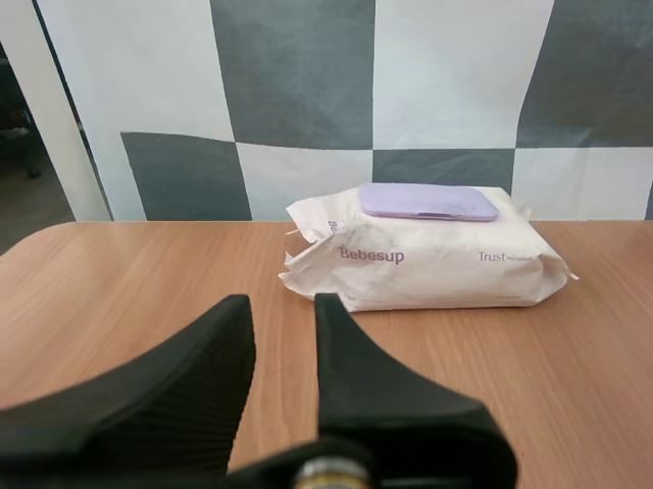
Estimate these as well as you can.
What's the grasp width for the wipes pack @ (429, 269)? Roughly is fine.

about 11 centimeters

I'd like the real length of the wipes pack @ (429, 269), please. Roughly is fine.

about 18 centimeters

